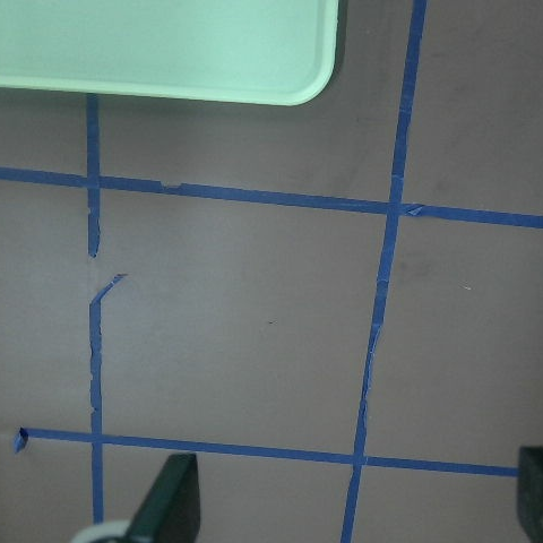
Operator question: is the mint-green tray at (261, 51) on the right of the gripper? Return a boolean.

False

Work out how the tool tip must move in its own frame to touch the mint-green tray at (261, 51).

Left: 0.055 m, up: 0.199 m, forward: 0.256 m

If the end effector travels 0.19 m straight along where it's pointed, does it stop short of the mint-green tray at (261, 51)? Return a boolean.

True

